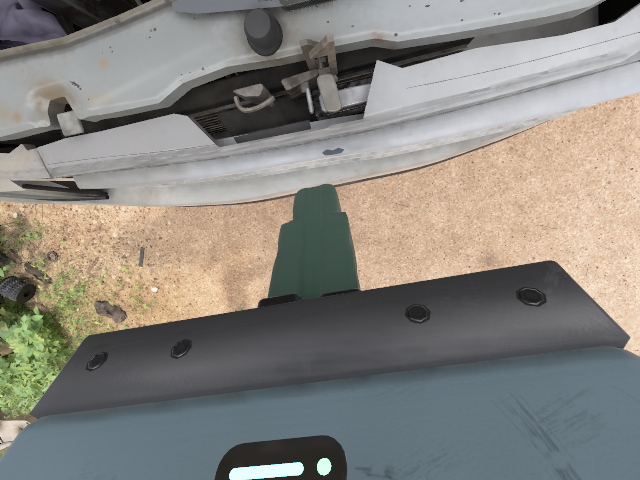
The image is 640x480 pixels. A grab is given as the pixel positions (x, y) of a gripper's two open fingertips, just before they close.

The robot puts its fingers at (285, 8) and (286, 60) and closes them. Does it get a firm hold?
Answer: No

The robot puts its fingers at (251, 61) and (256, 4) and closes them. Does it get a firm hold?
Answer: Yes

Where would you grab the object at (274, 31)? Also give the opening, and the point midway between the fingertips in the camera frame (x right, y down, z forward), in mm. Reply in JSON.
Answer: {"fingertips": [[241, 54], [288, 14]], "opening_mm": 47, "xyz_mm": [-44, -163, 238]}

